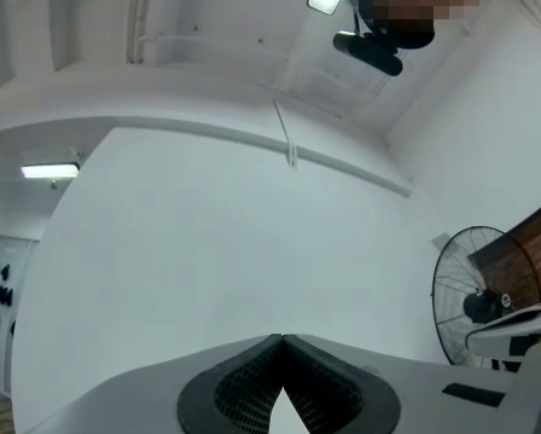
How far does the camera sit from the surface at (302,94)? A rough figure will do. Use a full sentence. The surface at (302,94) has a depth from the camera of 161 cm.
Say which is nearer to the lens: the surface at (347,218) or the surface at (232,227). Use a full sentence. Of the surface at (347,218) and the surface at (232,227), nearest the camera position is the surface at (232,227).
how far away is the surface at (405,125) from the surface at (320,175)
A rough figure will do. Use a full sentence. Measured in 3D, the distance from the surface at (320,175) to the surface at (405,125) is 148 cm.
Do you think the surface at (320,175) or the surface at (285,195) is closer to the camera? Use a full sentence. Weighing the surface at (320,175) against the surface at (285,195) for camera distance, the nearer is the surface at (285,195).
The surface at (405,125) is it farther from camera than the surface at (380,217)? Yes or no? yes
